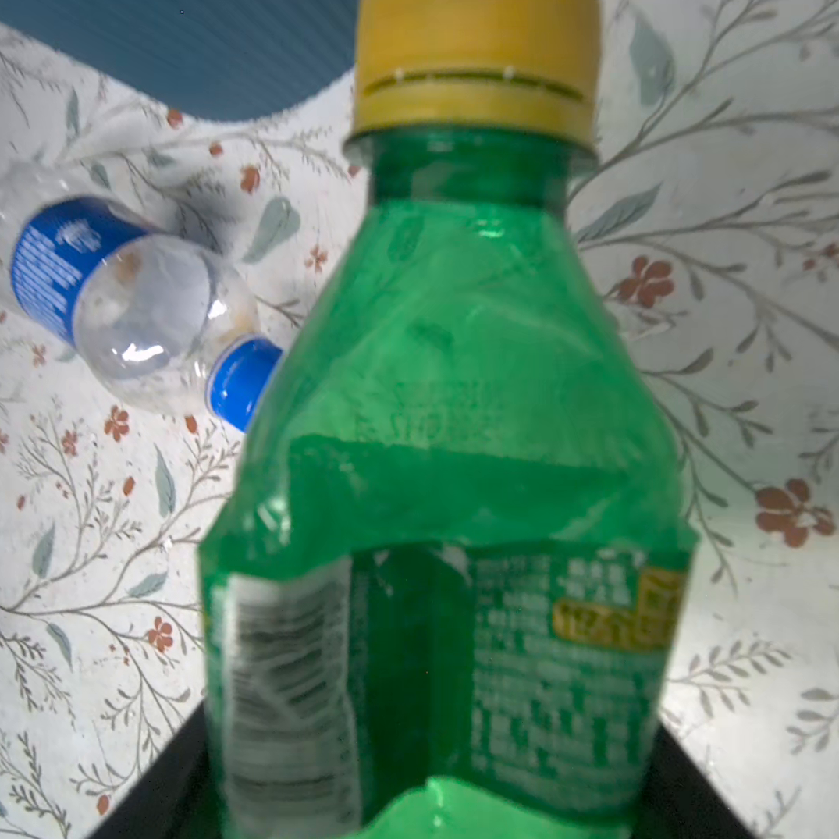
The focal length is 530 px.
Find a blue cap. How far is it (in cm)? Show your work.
Pixel: (243, 372)
Opposite edges: (221, 418), (260, 337)
Span in pixels = sqrt((260 - 221)**2 + (418 - 337)**2) = 90 px
Actual span ~ 2.9 cm
Distance = focal length * actual span / span in pixels = 530 * 2.9 / 90 = 17.1 cm
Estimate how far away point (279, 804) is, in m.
0.054
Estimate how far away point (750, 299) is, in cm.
15.5
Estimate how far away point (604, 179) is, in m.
0.172
